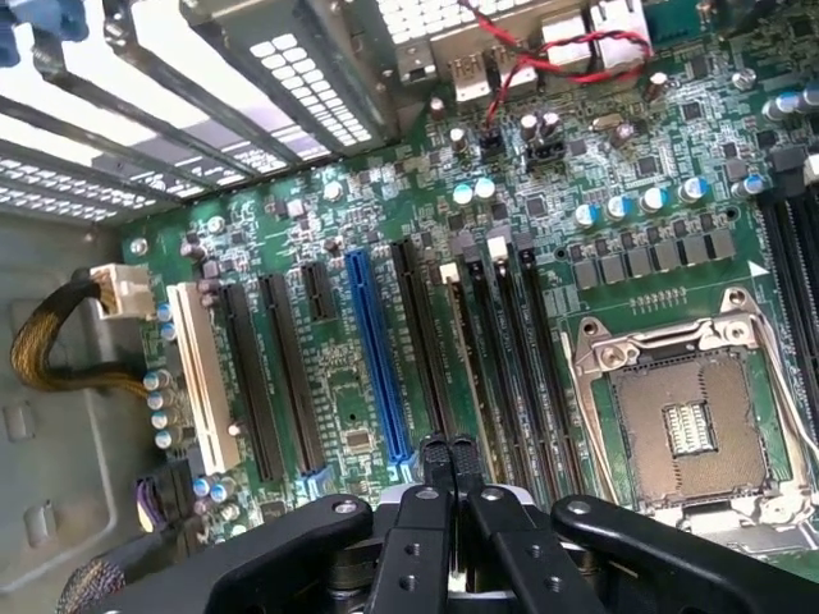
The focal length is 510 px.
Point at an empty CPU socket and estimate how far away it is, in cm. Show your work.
Location: (691, 415)
Edges: (672, 322), (713, 533)
Size in the image = √((713 − 672)² + (533 − 322)²) = 215 px
Actual size ≈ 8.3 cm
Depth = focal length × actual size ÷ size in the image = 510 × 8.3 ÷ 215 = 19.7 cm
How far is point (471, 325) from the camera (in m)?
0.211
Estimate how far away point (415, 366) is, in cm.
21.8
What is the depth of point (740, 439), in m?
0.194
